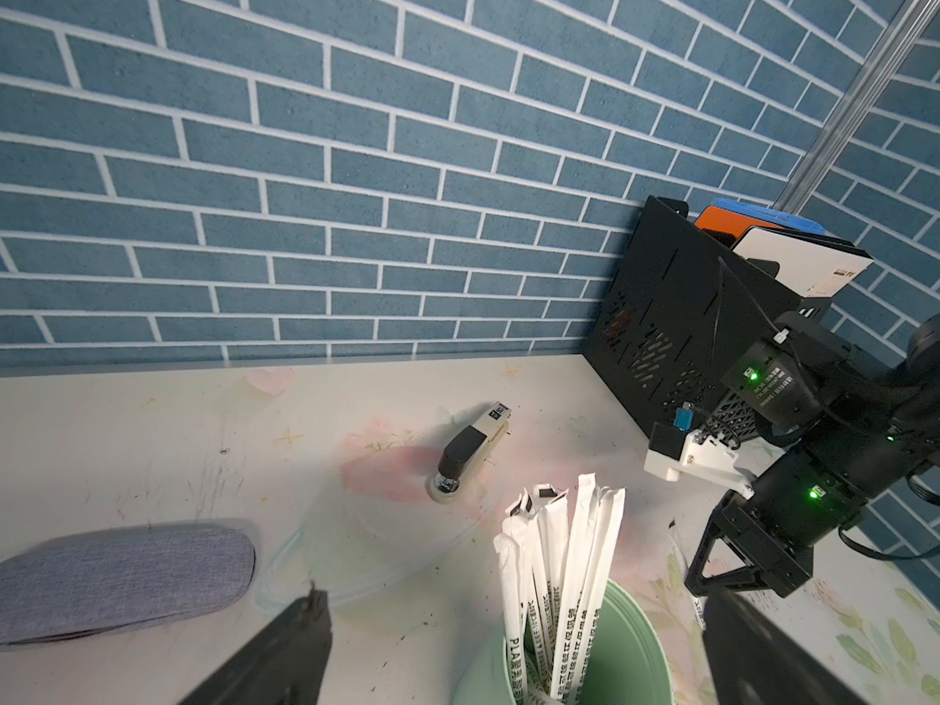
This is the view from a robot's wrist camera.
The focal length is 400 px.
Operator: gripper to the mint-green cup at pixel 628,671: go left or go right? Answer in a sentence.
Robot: To center on the mint-green cup at pixel 628,671, the arm must translate right.
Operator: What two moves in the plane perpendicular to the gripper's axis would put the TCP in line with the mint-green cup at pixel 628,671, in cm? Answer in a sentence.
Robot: To line the gripper up with the mint-green cup at pixel 628,671 in its own frame, it should move 7.0 cm right and 17.5 cm down.
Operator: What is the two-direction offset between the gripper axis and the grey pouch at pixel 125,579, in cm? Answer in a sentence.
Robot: The sideways and vertical offset from the gripper's axis to the grey pouch at pixel 125,579 is 28.6 cm left and 17.0 cm down.
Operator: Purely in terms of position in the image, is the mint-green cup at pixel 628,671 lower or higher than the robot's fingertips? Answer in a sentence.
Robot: The mint-green cup at pixel 628,671 is lower in the image.
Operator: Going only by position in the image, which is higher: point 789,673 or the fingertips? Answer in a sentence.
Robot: The fingertips are higher in the image.
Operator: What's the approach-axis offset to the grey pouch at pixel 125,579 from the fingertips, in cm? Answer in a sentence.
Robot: The approach-axis offset between the TCP and the grey pouch at pixel 125,579 is 13.6 cm.
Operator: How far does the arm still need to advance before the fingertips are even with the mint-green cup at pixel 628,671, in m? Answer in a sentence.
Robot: The forward distance from the fingertips along the gripper's pointing direction to the mint-green cup at pixel 628,671 is 0.079 m.
